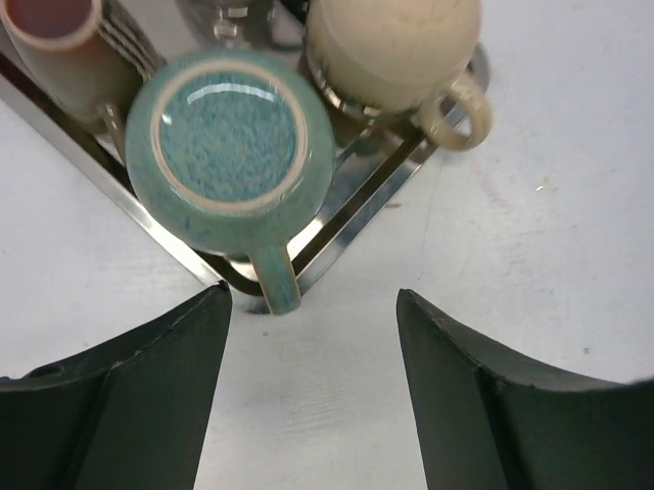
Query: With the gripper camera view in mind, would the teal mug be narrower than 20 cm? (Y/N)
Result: Y.
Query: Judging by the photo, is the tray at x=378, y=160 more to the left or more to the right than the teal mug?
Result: Right.
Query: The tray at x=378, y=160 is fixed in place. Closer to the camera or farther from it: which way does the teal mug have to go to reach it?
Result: Farther.
